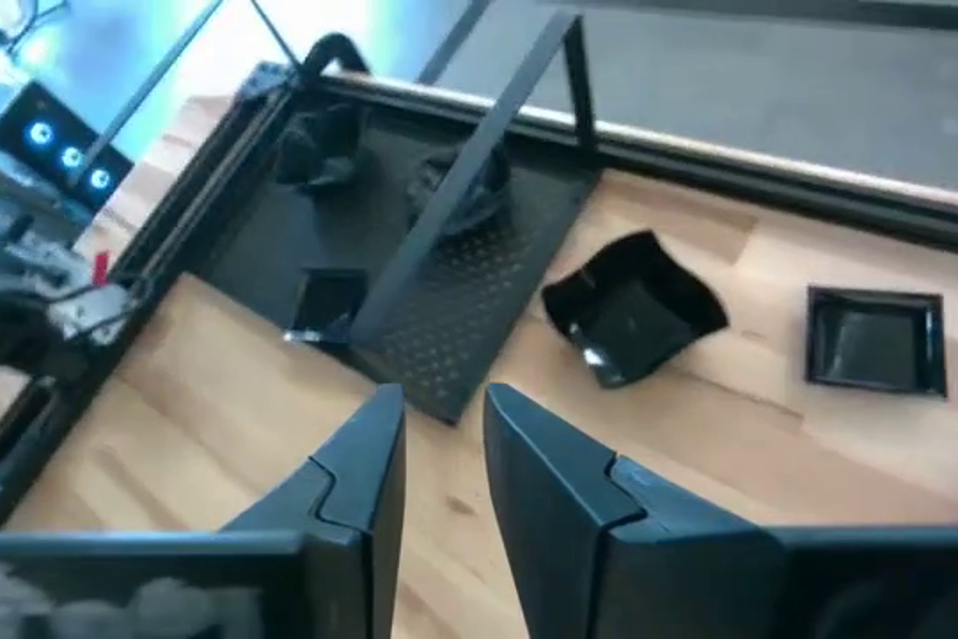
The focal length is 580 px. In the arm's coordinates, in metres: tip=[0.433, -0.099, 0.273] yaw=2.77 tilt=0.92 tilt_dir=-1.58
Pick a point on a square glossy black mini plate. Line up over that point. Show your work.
Square glossy black mini plate: at (875, 329)
Spot straight below the gripper: (627, 549)
Error right in the picture ≈ 0.154 m
Error up in the picture ≈ 0.111 m
Picture right, in the arm's axes = (cos(yaw), sin(yaw)) = (cos(2.77), sin(2.77)) = (-0.932, 0.363)
Picture up, in the arm's axes = (-sin(yaw), cos(yaw)) = (-0.363, -0.932)
Move = error right · picture right + error up · picture up = 0.154 · (-0.932, 0.363) + 0.111 · (-0.363, -0.932) = (-0.184, -0.048) m
New position = tip + move = (0.433, -0.099) + (-0.184, -0.048) = (0.249, -0.147) m
Distance to move = √((-0.184)² + (-0.048)²) = 0.190 m
Lined up before moving (within 0.02 m)? 0.190 ≥ 0.02, so no
